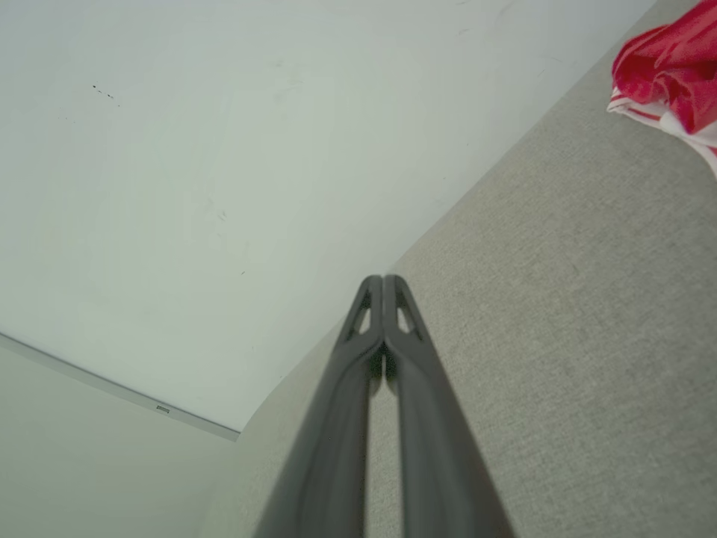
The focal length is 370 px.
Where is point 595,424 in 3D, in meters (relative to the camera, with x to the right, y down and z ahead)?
(0.110, 0.073, 0.162)

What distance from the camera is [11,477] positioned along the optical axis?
0.814m

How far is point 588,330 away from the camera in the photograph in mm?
187

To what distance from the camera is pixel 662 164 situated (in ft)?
0.654

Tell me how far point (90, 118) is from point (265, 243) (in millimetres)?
361

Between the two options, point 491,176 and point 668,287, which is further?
point 491,176

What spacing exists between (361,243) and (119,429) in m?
0.899

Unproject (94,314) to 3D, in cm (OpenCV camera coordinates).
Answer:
(-64.8, 11.2, 91.7)

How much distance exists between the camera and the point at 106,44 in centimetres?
56.2

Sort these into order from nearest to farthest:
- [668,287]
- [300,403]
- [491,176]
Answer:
1. [668,287]
2. [491,176]
3. [300,403]

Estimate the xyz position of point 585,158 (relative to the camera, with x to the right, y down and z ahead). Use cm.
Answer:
(17.0, -8.3, 25.9)

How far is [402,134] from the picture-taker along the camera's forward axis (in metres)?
0.590

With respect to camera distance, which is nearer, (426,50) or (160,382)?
(426,50)

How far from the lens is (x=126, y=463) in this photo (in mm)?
999

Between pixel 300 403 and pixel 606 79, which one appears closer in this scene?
pixel 606 79

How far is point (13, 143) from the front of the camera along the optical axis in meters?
0.678

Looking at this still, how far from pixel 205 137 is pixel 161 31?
6.25 inches

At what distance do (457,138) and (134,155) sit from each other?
22.42 inches

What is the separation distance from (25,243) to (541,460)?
1049mm

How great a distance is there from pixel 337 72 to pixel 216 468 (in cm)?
114.8

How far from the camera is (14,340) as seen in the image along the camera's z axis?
3.255 ft

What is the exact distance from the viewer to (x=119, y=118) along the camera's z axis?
62.9cm

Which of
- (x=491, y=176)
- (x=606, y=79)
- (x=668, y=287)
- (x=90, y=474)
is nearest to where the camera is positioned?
(x=668, y=287)
